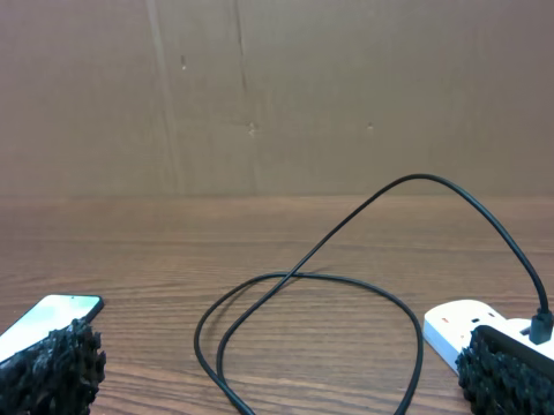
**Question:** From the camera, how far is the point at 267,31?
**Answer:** 552 millimetres

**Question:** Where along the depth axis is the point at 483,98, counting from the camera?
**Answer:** 527 millimetres

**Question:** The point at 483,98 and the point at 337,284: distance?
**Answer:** 351 millimetres

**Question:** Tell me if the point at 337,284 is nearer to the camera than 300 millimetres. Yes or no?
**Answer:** No

